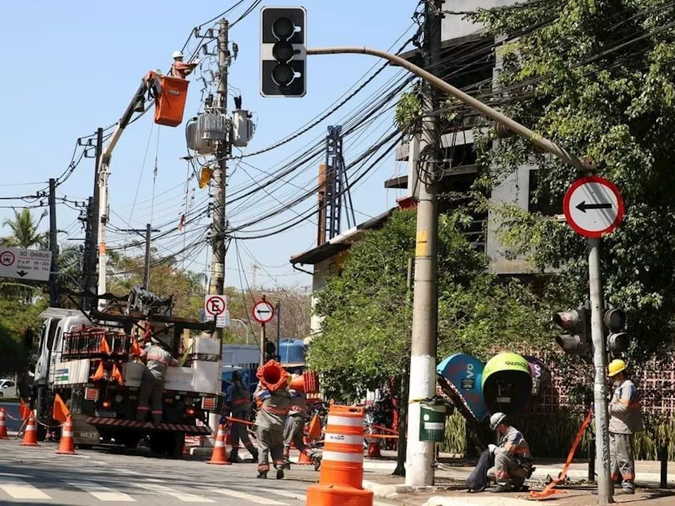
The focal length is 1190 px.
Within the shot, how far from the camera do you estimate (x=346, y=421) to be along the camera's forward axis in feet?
42.7

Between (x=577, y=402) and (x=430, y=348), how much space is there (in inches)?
222

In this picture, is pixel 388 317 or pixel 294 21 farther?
pixel 388 317

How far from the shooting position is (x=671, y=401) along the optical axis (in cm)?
2624

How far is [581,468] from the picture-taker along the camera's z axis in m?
23.5

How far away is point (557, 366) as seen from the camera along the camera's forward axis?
73.2 ft

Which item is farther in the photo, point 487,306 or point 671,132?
point 487,306

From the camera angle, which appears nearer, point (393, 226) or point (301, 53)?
point (301, 53)

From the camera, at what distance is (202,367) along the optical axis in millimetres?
25419

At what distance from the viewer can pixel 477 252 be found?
27.7 m

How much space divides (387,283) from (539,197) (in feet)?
22.9

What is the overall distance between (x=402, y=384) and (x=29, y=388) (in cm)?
1436

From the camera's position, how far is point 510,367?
19.3 metres

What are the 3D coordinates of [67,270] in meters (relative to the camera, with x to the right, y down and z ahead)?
(-17.34, 1.11, 76.92)

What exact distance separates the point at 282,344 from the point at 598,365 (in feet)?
131

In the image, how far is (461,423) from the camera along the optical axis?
90.9 feet

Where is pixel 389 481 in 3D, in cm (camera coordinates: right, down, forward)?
(82, 360, 1874)

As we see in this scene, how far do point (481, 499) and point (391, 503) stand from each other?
1242mm

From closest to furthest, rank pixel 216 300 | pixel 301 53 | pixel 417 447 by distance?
pixel 301 53 < pixel 417 447 < pixel 216 300

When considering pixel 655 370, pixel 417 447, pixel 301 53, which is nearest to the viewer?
pixel 301 53

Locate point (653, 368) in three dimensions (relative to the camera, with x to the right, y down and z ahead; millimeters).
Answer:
(5828, 2133, 21946)

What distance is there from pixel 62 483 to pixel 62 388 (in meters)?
12.1

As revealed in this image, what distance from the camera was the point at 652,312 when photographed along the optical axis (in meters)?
18.4
